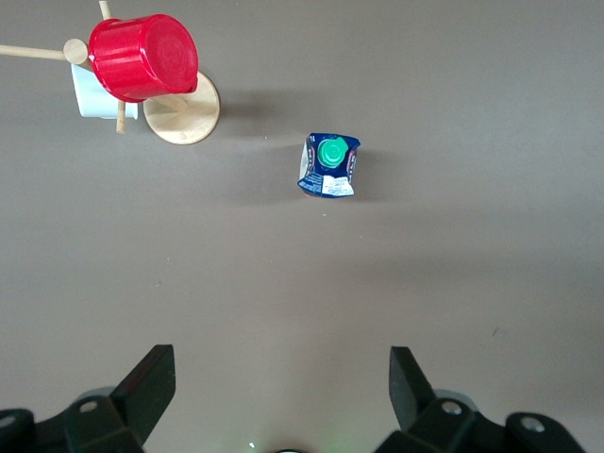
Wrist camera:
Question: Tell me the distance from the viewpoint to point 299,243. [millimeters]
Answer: 647 mm

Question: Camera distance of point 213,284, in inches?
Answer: 26.0 in

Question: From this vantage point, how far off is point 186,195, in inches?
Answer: 25.0 in

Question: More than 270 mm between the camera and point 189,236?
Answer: yes

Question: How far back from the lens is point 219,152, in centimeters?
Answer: 62.1 cm

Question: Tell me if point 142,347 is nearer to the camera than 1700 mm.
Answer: yes

